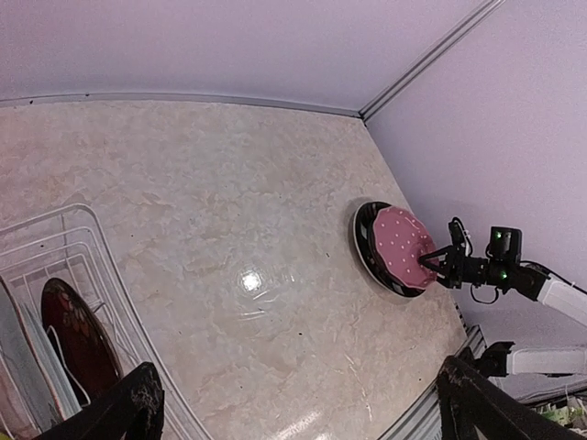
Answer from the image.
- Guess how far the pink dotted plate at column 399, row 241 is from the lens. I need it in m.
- The pink dotted plate at column 399, row 241 sits 0.674 metres from the camera.
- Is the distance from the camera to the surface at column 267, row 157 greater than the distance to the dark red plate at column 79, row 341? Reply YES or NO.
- YES
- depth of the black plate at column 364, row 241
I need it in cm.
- In camera coordinates, the black plate at column 364, row 241 has a depth of 61.4 centimetres.
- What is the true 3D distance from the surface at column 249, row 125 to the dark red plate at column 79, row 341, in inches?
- The estimated distance from the dark red plate at column 79, row 341 to the surface at column 249, row 125 is 19.9 inches.
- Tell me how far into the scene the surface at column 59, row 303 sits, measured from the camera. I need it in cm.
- From the lens, the surface at column 59, row 303 is about 25.3 centimetres away.
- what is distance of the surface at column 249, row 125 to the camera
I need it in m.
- The estimated depth of the surface at column 249, row 125 from the camera is 0.632 metres.
